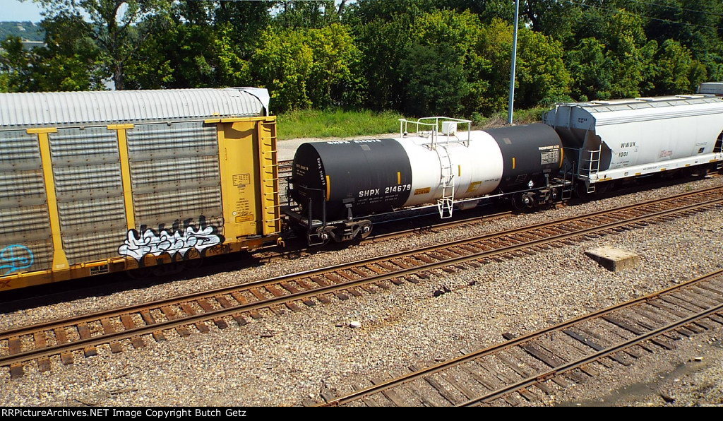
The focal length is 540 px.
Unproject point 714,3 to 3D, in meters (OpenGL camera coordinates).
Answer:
(38.44, 22.47, -58.81)

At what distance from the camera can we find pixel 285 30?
4391 cm

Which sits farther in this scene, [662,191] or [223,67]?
[223,67]

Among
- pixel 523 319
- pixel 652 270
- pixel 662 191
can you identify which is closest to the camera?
pixel 523 319

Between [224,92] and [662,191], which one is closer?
[224,92]

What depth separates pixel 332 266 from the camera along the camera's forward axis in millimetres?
13359

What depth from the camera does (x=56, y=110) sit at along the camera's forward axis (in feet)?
34.4

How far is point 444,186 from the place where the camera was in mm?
15938

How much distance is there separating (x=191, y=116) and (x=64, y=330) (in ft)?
16.2

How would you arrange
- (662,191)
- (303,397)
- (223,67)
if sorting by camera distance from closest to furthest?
1. (303,397)
2. (662,191)
3. (223,67)

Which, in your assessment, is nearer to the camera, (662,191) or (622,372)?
(622,372)

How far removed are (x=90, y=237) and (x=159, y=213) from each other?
1.42 meters

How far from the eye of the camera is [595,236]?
1606cm

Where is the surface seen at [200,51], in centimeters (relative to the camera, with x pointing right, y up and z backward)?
(-1184, 1168, -3984)

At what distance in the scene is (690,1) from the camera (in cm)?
5922

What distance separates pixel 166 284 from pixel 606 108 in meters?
16.3

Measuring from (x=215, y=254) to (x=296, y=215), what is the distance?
2.99 metres

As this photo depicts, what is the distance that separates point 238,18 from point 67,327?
35888 millimetres

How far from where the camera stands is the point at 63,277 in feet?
35.8

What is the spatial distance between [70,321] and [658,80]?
58486 mm

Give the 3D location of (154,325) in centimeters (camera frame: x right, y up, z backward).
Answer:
(-394, -218, -1027)

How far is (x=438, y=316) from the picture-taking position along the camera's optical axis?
10938 mm

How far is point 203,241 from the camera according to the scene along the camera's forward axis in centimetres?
1224
